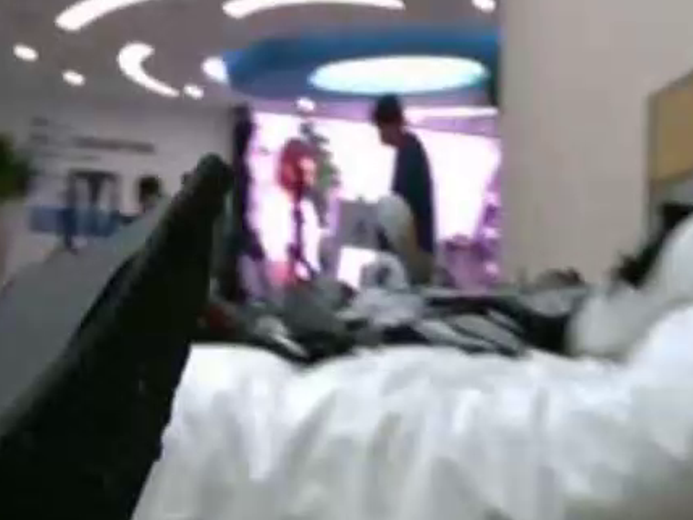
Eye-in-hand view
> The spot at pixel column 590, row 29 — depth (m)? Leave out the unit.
3.009
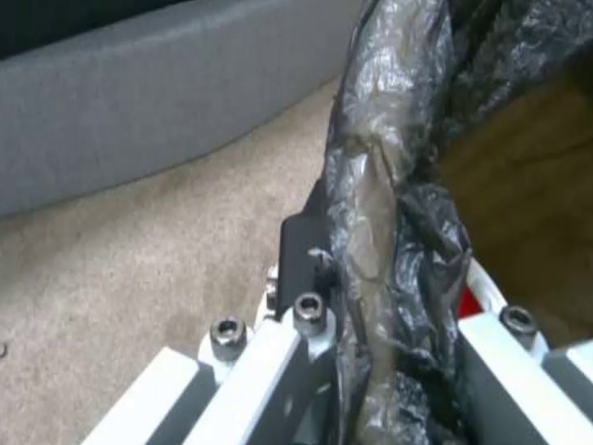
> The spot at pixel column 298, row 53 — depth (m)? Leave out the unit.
0.639
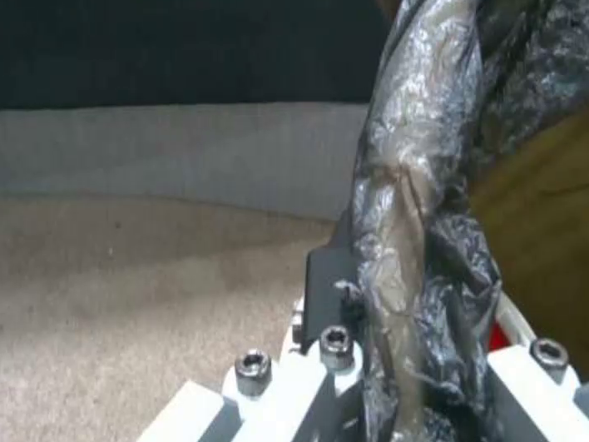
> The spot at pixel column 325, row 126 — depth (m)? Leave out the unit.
0.534
